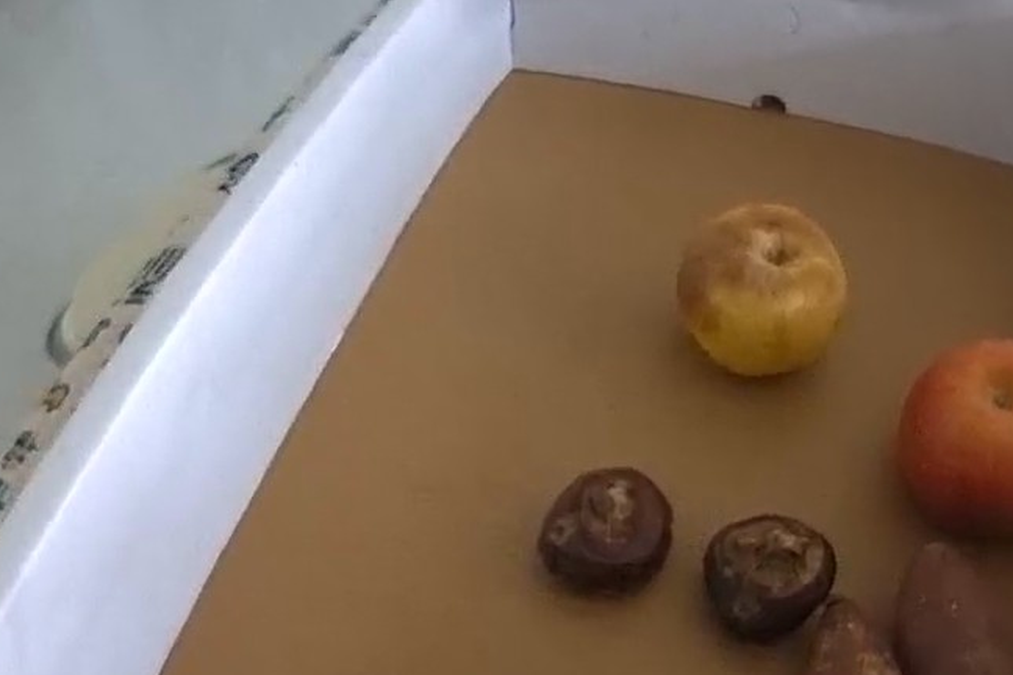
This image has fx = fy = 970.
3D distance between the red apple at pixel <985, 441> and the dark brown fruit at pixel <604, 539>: 12.9 centimeters
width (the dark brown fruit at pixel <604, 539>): 4.1 centimeters
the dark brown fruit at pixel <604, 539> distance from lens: 29.4 centimeters
